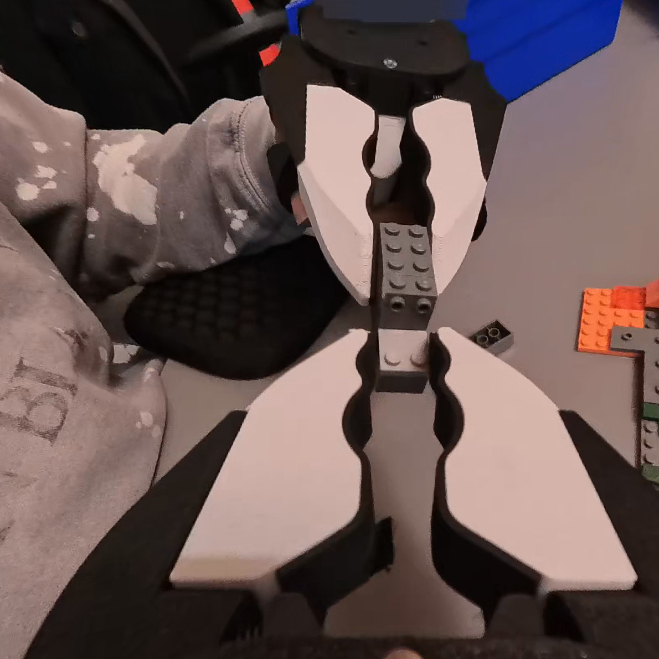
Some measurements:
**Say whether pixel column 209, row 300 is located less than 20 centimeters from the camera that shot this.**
nope

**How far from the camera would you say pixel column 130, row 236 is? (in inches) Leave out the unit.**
14.3

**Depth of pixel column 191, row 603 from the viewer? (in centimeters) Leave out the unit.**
6.2

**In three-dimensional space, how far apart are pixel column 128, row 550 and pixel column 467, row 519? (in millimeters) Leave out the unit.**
52

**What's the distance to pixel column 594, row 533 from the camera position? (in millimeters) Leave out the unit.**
61

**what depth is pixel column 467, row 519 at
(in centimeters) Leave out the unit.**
6.6

